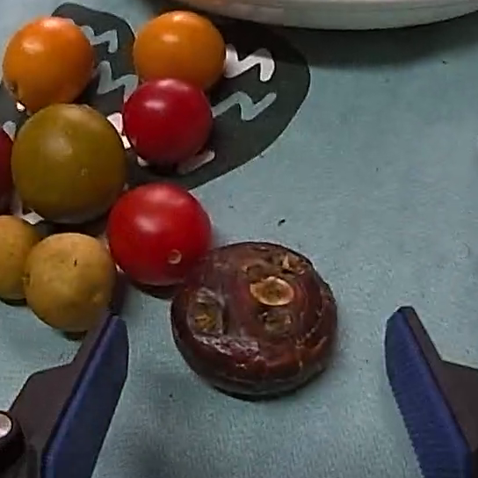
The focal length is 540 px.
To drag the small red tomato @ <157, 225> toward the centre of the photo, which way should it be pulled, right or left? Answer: right
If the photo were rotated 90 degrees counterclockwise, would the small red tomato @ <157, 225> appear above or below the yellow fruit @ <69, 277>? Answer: above
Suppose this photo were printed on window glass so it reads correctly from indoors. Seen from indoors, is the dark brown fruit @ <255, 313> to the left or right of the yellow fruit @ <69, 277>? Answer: right
